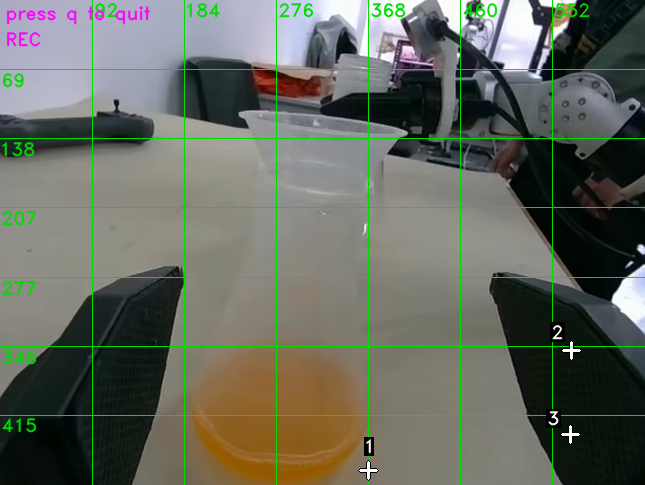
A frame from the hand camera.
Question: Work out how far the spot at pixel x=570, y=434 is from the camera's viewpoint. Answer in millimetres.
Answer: 74

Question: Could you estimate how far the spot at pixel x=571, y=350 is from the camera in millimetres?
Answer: 74

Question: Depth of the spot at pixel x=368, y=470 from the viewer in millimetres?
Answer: 202

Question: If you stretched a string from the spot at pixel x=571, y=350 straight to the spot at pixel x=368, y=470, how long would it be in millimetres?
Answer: 154

